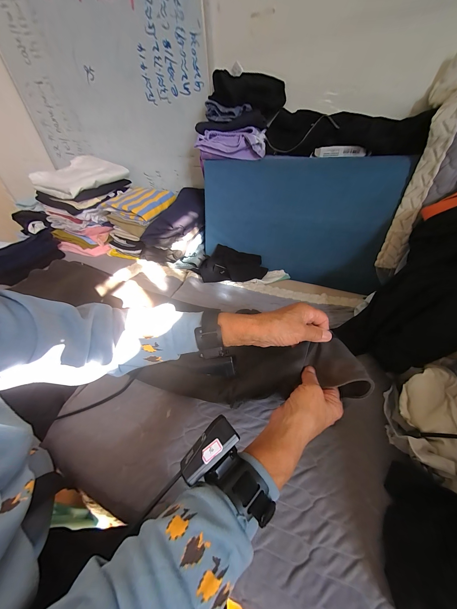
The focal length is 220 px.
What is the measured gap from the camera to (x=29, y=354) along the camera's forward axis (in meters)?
0.216

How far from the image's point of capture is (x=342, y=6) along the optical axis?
44.7 cm

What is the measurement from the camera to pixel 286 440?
0.785 feet

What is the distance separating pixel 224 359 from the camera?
1.028 ft

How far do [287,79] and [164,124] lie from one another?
444 mm

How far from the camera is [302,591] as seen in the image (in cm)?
24.0

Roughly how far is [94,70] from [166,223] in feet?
2.085

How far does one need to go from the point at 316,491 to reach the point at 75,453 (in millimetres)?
388

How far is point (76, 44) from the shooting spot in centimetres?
78.5

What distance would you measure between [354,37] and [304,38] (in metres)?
0.117

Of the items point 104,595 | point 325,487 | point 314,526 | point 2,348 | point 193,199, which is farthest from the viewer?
point 193,199

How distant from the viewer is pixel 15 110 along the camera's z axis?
3.436 feet

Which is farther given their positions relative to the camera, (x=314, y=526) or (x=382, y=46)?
(x=382, y=46)

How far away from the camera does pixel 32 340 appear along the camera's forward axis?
0.705 ft

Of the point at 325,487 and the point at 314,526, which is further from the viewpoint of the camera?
the point at 325,487

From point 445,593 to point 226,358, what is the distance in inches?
11.92

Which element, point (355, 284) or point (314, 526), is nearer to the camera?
point (314, 526)

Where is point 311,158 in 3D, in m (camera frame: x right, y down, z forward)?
(0.230, -0.404, 0.604)

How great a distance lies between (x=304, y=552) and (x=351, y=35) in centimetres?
97.8

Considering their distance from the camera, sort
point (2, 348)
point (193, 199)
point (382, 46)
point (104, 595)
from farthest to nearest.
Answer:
point (193, 199), point (382, 46), point (2, 348), point (104, 595)

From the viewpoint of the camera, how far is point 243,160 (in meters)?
0.645

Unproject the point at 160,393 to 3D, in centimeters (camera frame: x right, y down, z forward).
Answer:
(-13.4, 17.4, 41.7)

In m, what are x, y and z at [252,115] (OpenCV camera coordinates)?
(0.066, -0.525, 0.607)
